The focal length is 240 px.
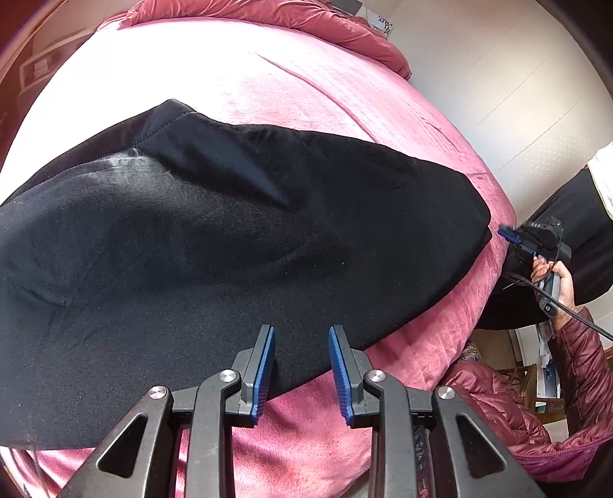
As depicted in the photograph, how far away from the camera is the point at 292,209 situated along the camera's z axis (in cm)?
18.1

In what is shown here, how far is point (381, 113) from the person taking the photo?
38.3cm

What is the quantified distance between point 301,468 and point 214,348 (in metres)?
0.115

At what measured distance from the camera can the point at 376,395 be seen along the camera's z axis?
0.234 feet

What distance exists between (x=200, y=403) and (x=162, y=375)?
6.9 cm

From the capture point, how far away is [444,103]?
128.6 centimetres

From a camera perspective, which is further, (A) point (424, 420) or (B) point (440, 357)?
(B) point (440, 357)

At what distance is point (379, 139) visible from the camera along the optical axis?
1.018 feet

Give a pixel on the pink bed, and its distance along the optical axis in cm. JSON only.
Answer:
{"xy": [306, 95], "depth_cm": 28.7}

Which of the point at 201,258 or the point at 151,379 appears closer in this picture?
the point at 151,379

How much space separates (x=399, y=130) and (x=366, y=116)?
9.0 centimetres

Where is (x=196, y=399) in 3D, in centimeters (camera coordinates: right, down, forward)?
(-3.5, 4.4, 6.4)

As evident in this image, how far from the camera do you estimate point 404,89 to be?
710 millimetres

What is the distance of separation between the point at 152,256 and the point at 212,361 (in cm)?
7.7

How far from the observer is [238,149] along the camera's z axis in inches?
6.43

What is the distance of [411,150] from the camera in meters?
0.356

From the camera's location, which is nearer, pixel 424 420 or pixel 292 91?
pixel 424 420

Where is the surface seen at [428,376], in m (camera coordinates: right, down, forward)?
(0.140, 0.121, 0.214)
